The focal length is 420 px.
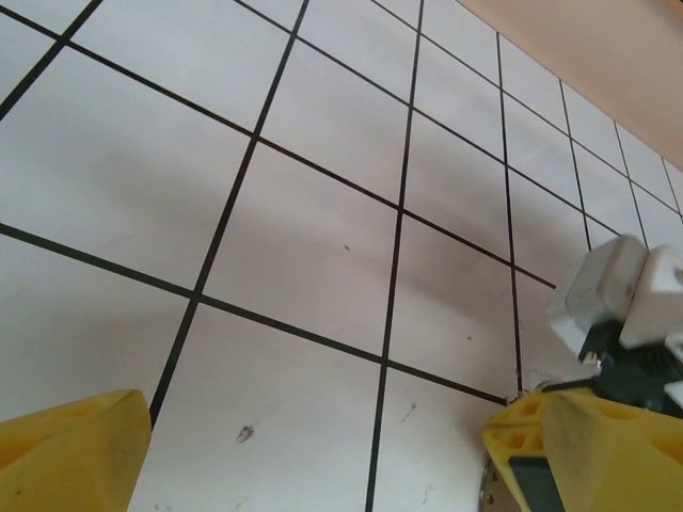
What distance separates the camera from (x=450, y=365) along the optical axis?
0.786ft

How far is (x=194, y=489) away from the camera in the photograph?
156 mm

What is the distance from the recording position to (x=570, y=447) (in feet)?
0.276

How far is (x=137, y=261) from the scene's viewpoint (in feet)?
0.584

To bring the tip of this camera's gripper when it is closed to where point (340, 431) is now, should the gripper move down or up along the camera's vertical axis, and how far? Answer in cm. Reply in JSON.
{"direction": "down", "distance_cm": 4.5}

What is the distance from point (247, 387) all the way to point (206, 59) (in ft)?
0.603

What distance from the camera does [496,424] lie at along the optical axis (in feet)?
0.697

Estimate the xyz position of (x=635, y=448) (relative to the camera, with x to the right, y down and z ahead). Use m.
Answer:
(0.047, 0.030, 0.067)

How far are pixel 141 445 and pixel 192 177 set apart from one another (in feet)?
0.471

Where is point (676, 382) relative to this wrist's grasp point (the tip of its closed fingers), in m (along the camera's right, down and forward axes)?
(0.092, 0.000, 0.022)

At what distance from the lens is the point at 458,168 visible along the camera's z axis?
0.320 meters

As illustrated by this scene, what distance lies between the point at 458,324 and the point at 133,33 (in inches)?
9.62

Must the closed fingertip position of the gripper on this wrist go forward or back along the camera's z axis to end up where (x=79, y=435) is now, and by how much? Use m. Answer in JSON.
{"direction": "back", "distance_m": 0.023}

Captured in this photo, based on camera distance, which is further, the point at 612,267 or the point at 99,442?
the point at 612,267

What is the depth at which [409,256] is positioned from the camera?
257 mm

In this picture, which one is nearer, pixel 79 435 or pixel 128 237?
pixel 79 435

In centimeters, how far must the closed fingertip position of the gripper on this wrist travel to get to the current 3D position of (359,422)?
11.3

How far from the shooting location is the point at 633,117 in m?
0.560

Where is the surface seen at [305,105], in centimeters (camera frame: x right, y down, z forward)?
(-2.1, -9.7, 26.5)

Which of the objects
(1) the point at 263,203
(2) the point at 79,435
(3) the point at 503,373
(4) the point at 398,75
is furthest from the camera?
(4) the point at 398,75

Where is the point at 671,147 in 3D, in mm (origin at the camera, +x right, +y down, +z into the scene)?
(470, -156, 591)

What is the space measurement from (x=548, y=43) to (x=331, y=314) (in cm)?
47.0

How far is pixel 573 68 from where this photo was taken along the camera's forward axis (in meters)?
0.515

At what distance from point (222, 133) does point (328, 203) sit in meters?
0.068

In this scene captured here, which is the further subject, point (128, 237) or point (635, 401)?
point (128, 237)

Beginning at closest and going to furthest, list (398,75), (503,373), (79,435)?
(79,435) < (503,373) < (398,75)

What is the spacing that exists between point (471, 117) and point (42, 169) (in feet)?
1.017
